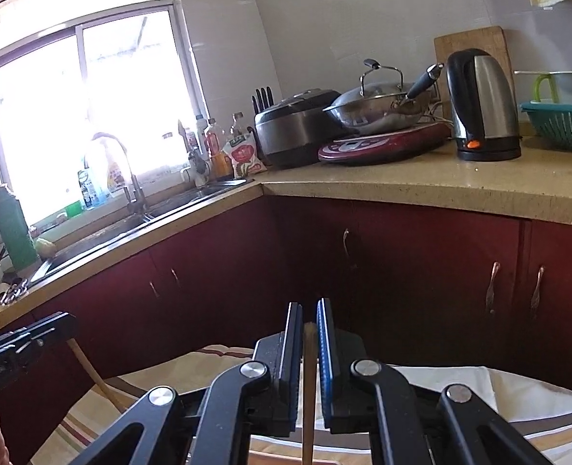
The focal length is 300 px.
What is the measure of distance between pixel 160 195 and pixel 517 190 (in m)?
1.30

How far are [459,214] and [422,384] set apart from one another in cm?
26.4

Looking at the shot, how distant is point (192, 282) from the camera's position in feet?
2.66

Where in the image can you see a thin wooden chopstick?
(308, 430)

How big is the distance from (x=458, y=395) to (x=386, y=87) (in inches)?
29.59

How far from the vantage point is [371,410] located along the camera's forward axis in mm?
65

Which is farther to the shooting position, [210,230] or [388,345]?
[210,230]

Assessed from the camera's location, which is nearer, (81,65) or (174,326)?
(174,326)

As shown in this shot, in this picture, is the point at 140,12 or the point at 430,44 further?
the point at 140,12

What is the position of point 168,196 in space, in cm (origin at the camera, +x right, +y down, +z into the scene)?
(-53.5, -16.6, 127.1)

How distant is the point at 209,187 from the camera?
120.0 cm

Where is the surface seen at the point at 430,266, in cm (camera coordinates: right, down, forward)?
(26.6, 6.3, 50.0)

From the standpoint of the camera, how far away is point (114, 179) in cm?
117.8

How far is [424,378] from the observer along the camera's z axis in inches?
13.13

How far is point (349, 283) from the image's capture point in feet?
2.43

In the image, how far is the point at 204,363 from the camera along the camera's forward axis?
0.49 metres

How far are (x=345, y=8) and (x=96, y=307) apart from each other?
139.2 cm

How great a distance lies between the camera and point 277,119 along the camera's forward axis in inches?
36.37
